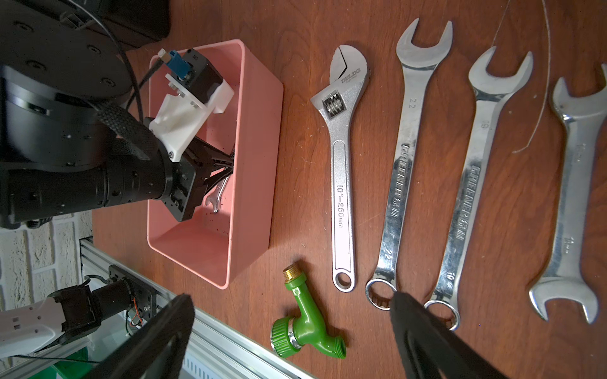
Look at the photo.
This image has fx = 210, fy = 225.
Q1. Could you estimate how far point (424, 200) is from the camera, in cm? Just the number.
A1. 19.8

Q2. How far away does point (51, 93) sit from the point where this was shot, in cm? Just the number.
A2. 12.1

Q3. point (437, 243) or point (139, 227) nearer to camera
A3. point (437, 243)

